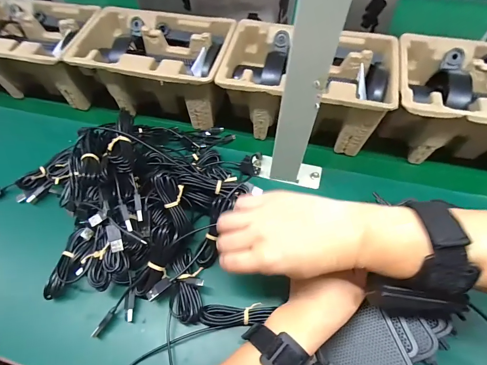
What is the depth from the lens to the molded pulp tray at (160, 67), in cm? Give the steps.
Edges: (66, 50), (215, 76)
Real size across the view ≈ 24.6 cm
Size in pixels = sqrt((215 - 66)^2 + (76 - 50)^2) = 151 px
Focal length ≈ 300 px
Distance = focal length * real size / size in pixels = 300 * 24.6 / 151 = 48.9 cm
